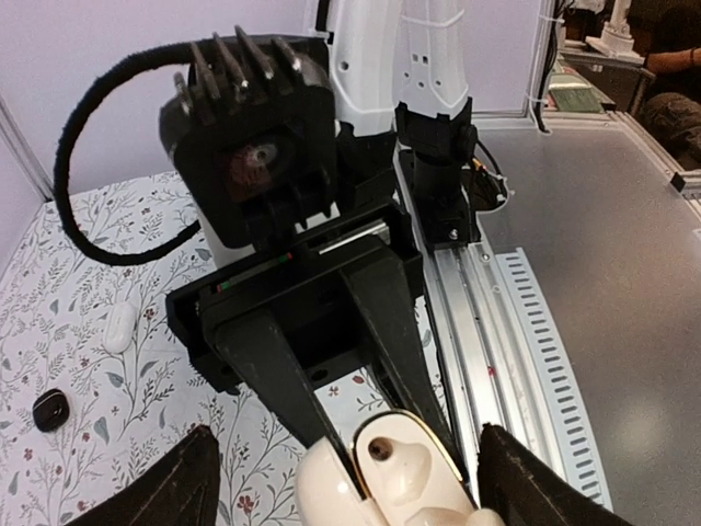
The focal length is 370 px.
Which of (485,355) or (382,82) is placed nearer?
(382,82)

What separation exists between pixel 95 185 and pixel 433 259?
2.299 ft

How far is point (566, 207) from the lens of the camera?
459mm

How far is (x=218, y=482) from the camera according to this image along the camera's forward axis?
91 millimetres

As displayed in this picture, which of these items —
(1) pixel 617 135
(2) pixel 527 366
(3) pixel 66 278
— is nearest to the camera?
(2) pixel 527 366

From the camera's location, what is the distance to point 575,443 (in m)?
0.268

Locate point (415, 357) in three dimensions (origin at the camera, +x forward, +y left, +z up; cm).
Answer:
(10.8, -2.0, -3.0)

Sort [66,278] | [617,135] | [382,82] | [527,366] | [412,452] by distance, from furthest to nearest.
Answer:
[617,135] > [66,278] > [527,366] > [382,82] > [412,452]

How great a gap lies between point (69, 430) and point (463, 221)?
1.729ft

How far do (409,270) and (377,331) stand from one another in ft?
0.144

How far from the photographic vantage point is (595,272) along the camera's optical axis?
0.385 m

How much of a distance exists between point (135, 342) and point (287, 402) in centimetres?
36.5

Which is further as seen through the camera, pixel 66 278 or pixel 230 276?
pixel 66 278

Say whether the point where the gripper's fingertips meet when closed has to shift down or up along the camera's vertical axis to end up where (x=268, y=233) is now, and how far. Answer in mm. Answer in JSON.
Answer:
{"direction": "up", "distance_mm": 58}

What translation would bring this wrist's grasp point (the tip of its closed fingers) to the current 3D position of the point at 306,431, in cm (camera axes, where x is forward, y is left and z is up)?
(0.4, 1.2, 0.3)

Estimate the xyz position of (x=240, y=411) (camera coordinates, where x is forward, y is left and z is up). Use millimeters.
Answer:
(323, 101, -145)

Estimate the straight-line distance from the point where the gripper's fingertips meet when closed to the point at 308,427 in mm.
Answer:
13

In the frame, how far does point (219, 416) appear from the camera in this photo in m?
0.321

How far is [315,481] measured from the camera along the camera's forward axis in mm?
74

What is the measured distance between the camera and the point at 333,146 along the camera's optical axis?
0.275 ft

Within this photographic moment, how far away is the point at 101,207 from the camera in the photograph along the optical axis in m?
0.559

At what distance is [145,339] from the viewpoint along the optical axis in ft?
1.254

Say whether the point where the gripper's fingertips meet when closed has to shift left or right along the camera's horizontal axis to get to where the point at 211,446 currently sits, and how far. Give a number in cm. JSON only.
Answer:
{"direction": "left", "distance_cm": 3.7}

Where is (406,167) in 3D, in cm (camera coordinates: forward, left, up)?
(51.9, -8.5, 13.0)

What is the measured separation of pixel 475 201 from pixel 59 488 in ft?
2.009

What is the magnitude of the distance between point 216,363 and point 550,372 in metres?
0.316

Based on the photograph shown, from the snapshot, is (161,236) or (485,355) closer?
(485,355)
